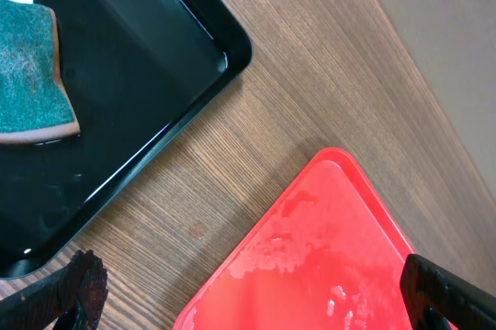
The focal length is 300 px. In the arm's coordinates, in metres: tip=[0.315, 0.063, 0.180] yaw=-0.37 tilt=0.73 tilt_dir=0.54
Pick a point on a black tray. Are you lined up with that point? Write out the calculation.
Black tray: pixel (155, 53)
Spot straight below the gripper: (145, 221)
Error right in the image: about 0.001 m
Error up in the image: about 0.154 m
Image right, in the arm's axes = (cos(yaw), sin(yaw)) = (cos(-0.37), sin(-0.37)) = (0.932, -0.362)
Image up, in the arm's axes = (-sin(yaw), cos(yaw)) = (0.362, 0.932)
Move = error right * image right + error up * image up = 0.001 * (0.932, -0.362) + 0.154 * (0.362, 0.932) = (0.057, 0.143) m
New position = tip + move = (0.315, 0.063) + (0.057, 0.143) = (0.372, 0.206) m
Distance to move = sqrt(0.057^2 + 0.143^2) = 0.154 m
Lined up (within 0.02 m)? 0.154 >= 0.02, so no
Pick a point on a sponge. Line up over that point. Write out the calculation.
Sponge: pixel (8, 28)
Spot straight below the gripper: (145, 221)
Error right in the image: about -0.100 m
Error up in the image: about 0.133 m
Image right, in the arm's axes = (cos(yaw), sin(yaw)) = (cos(-0.37), sin(-0.37)) = (0.932, -0.362)
Image up, in the arm's axes = (-sin(yaw), cos(yaw)) = (0.362, 0.932)
Move = error right * image right + error up * image up = -0.100 * (0.932, -0.362) + 0.133 * (0.362, 0.932) = (-0.045, 0.160) m
New position = tip + move = (0.315, 0.063) + (-0.045, 0.160) = (0.270, 0.223) m
Distance to move = sqrt((-0.045)^2 + 0.160^2) = 0.166 m
Lined up already (within 0.02 m)? 0.166 >= 0.02, so no
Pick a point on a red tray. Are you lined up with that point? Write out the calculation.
Red tray: pixel (306, 276)
Spot straight below the gripper: (145, 221)
Error right in the image: about 0.180 m
Error up in the image: about -0.069 m
Image right, in the arm's axes = (cos(yaw), sin(yaw)) = (cos(-0.37), sin(-0.37)) = (0.932, -0.362)
Image up, in the arm's axes = (-sin(yaw), cos(yaw)) = (0.362, 0.932)
Move = error right * image right + error up * image up = 0.180 * (0.932, -0.362) + (-0.069) * (0.362, 0.932) = (0.143, -0.129) m
New position = tip + move = (0.315, 0.063) + (0.143, -0.129) = (0.458, -0.066) m
Distance to move = sqrt(0.143^2 + (-0.129)^2) = 0.193 m
Lined up (within 0.02 m)? 0.193 >= 0.02, so no
